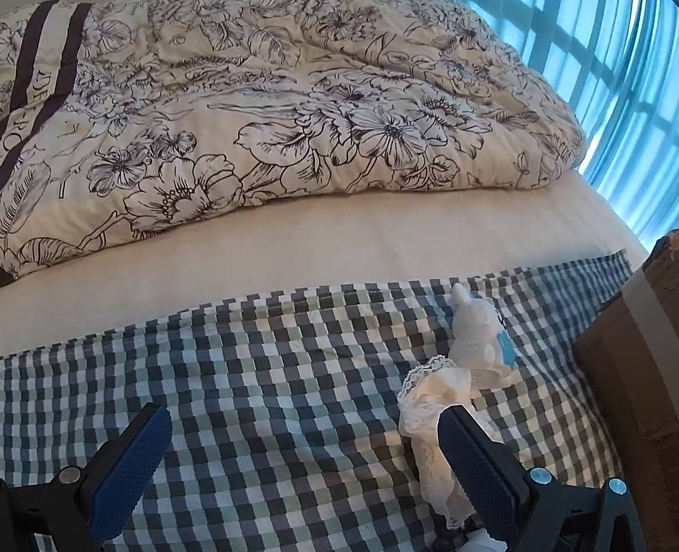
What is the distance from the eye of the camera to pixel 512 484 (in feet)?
0.20

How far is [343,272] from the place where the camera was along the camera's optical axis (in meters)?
0.27

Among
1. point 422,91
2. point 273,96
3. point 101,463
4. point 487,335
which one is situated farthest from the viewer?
point 422,91

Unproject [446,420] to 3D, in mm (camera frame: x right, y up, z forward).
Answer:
(39, -50, 103)

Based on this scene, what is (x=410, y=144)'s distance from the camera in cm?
32.0

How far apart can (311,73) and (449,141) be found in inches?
8.62

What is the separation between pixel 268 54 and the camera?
43.8 centimetres

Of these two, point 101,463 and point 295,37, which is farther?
point 295,37

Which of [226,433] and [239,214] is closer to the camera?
[226,433]

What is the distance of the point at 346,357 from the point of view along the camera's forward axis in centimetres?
21.8

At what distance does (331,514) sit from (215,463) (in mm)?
76

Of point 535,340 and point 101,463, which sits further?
point 535,340

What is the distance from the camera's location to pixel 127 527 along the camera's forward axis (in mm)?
116

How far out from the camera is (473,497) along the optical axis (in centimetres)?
7.5

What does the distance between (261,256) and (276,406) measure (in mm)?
134

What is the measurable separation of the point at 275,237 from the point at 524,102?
42.4 centimetres

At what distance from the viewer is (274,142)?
278 millimetres

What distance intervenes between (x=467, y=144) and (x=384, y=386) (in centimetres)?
29.4

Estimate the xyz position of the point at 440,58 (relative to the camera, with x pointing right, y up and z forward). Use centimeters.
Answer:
(16.9, 35.1, 41.8)

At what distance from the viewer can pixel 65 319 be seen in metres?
0.21

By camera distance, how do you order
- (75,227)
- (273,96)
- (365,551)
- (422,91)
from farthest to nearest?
(422,91), (273,96), (75,227), (365,551)

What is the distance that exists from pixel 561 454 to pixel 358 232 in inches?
10.33

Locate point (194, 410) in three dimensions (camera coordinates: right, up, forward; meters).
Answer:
(-0.089, -0.083, 0.175)
